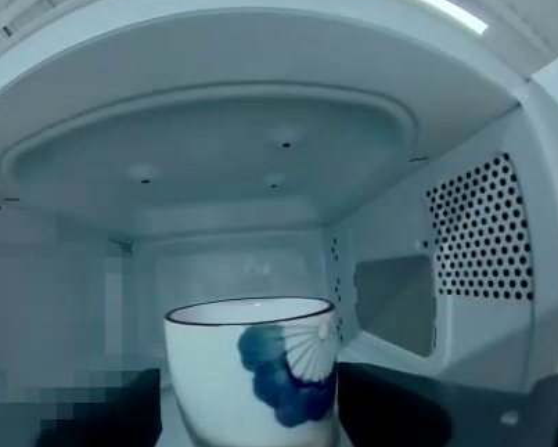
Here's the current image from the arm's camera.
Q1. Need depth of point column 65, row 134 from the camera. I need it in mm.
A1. 74 mm

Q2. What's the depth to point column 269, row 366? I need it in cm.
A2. 4.6 cm

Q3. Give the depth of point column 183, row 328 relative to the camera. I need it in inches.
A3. 2.0 in

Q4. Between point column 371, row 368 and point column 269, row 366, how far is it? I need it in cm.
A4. 4.0 cm

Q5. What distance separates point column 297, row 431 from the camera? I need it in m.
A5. 0.045 m

